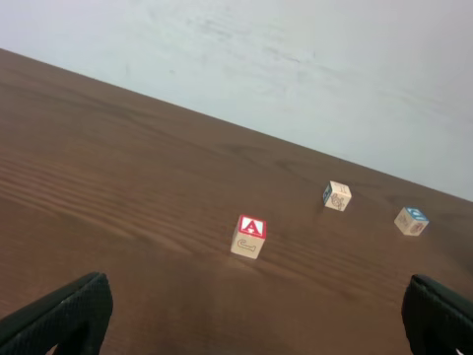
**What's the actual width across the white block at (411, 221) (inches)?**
Around 1.7 inches across.

